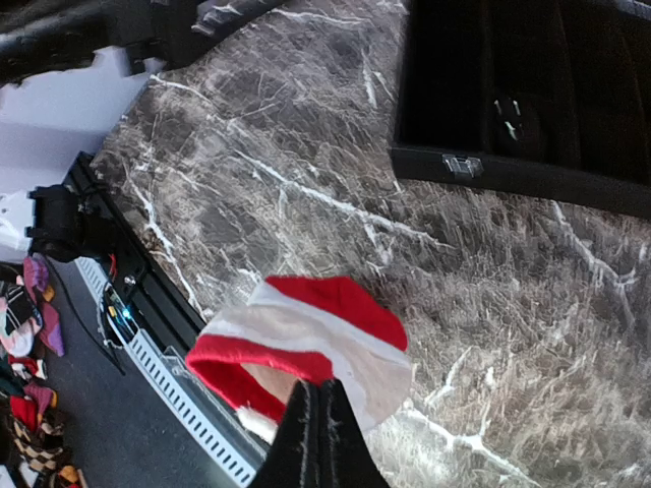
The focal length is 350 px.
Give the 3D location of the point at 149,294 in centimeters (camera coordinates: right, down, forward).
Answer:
(-22.4, 6.8, 42.8)

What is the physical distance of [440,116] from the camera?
0.320 m

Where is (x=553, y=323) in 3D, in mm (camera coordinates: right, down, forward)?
(233, 79, 280)

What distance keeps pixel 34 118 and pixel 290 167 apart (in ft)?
1.507

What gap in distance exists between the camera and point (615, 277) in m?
0.263

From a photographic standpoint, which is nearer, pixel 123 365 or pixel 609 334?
pixel 609 334

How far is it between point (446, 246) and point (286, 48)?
1.088 feet

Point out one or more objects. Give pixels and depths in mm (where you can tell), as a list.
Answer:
- cuff (310, 330)
- white rail (173, 381): 393 mm

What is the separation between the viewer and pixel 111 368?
431 mm

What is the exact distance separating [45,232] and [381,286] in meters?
0.384

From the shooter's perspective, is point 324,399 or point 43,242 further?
point 43,242

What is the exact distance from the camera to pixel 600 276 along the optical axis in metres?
0.270

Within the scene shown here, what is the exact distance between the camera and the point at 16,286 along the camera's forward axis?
0.473 m

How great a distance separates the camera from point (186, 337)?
1.311 feet

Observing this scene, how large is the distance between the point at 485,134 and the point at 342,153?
0.516 feet

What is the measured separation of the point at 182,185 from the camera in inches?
17.22

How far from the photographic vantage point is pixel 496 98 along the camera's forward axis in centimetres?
28.3

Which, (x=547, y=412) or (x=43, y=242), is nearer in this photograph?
(x=547, y=412)
